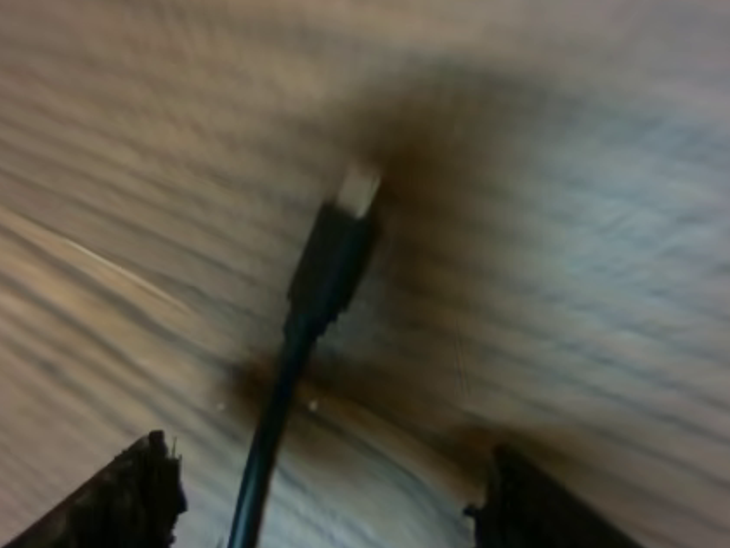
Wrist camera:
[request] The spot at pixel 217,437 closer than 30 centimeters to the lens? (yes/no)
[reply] Yes
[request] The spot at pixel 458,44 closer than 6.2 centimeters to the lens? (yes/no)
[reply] No
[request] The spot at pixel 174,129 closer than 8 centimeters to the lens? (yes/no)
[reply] No
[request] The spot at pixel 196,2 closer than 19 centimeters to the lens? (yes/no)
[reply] Yes
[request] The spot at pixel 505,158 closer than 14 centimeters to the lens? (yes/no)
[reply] Yes
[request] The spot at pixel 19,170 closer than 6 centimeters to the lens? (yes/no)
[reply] No
